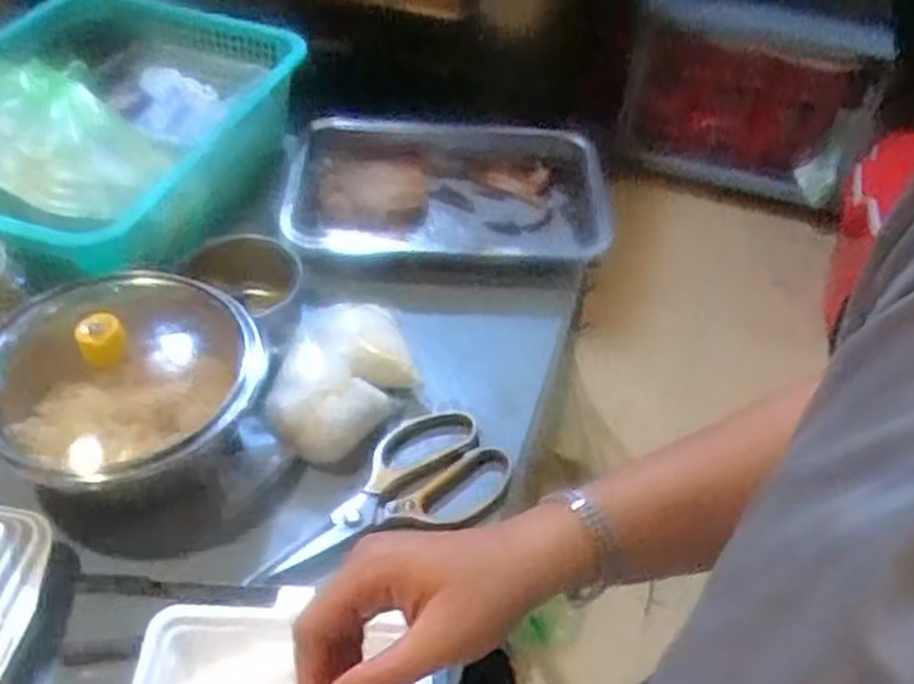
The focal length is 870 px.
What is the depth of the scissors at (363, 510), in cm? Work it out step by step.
Opposite edges: (247, 578), (501, 503)
Real span across the view ≈ 19.9 cm
Apparent span = √((501 - 247)² + (578 - 503)²) = 265 px
Distance = focal length × real span / apparent span = 870 × 19.9 / 265 = 65.3 cm
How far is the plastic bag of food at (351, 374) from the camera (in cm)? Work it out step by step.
Opposite edges: (395, 318), (278, 436)
Real span across the view ≈ 13.5 cm
Apparent span = √((395 - 278)² + (436 - 318)²) = 166 px
Distance = focal length × real span / apparent span = 870 × 13.5 / 166 = 70.8 cm
